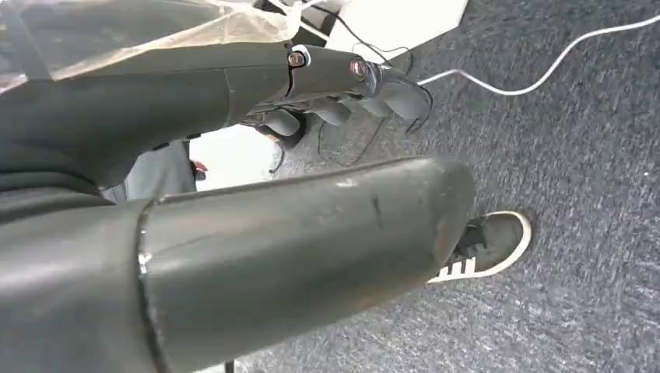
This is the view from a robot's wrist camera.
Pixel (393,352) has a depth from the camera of 662 mm.
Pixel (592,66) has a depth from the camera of 558 mm.
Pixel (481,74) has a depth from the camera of 723 mm.
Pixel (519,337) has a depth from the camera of 505 mm.
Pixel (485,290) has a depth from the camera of 564 mm.
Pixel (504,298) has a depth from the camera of 537 mm.
